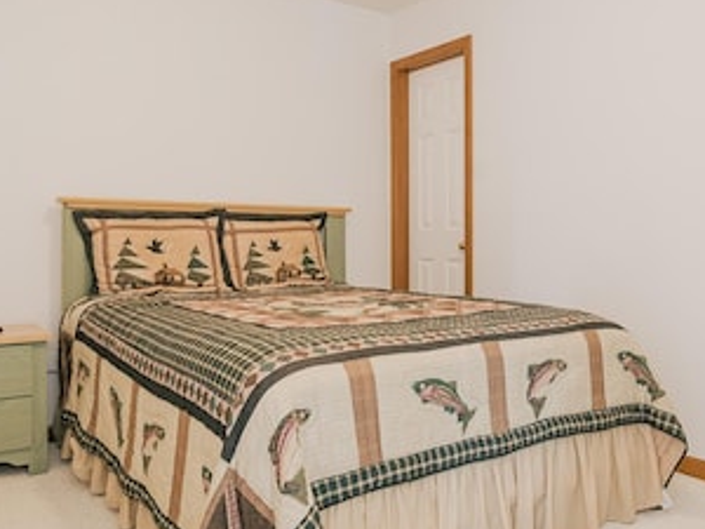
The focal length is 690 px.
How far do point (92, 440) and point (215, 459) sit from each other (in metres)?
1.16

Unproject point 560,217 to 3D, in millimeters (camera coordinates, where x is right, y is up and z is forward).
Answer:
(1049, 240, 3389)

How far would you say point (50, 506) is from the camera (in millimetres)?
2602

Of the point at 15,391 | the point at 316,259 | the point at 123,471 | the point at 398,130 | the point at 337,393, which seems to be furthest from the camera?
the point at 398,130

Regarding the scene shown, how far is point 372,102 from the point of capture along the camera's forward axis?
4532 millimetres

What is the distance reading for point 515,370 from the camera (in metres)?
2.08

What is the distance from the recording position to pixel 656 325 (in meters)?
2.95

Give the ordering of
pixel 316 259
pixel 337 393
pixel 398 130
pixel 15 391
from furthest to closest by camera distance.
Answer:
pixel 398 130 > pixel 316 259 > pixel 15 391 > pixel 337 393

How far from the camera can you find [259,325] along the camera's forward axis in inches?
87.8

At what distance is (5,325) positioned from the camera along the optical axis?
10.7 feet

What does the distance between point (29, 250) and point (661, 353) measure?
2932 millimetres

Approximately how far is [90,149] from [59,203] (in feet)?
1.05

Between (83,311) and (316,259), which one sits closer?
(83,311)

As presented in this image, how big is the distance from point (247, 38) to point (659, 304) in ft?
8.77

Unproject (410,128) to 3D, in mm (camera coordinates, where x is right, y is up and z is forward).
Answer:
(391, 911, 4521)

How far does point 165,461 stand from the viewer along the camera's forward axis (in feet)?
6.73

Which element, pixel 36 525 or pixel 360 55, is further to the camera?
pixel 360 55

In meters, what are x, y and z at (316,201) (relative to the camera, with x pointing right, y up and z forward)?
(-0.22, 0.41, 4.34)

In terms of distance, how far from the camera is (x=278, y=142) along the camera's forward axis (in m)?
4.16

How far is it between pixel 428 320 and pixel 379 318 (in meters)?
0.17

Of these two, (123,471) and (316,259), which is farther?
(316,259)

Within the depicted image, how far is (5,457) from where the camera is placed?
114 inches

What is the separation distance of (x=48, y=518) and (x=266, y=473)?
127 centimetres
